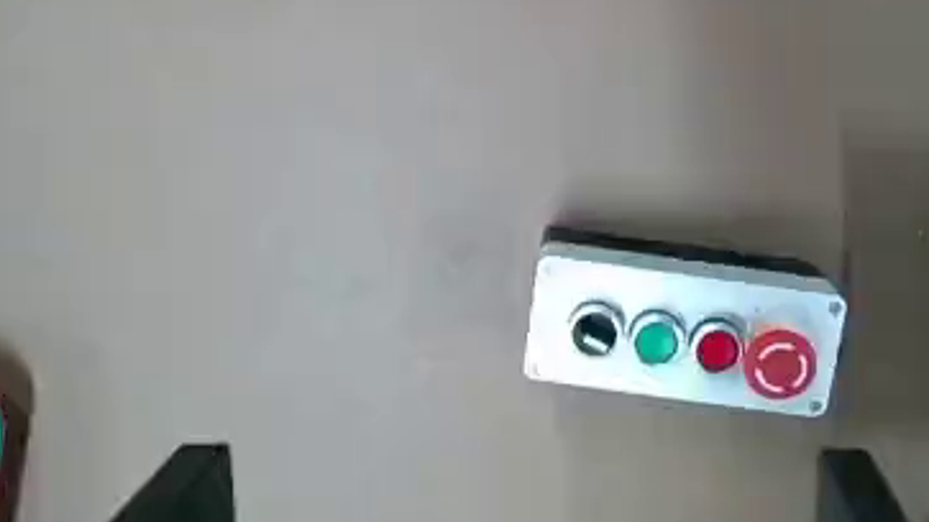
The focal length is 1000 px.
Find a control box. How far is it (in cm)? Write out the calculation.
Position in the image: (674, 321)
Opposite edges: (534, 302), (841, 344)
Apparent span = √((841 − 534)² + (344 − 302)²) = 310 px
Real span ≈ 16.9 cm
Depth = focal length × real span / apparent span = 1000 × 16.9 / 310 = 54.5 cm
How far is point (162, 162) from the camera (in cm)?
59.4
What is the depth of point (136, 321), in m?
0.610
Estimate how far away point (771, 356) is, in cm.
52.5
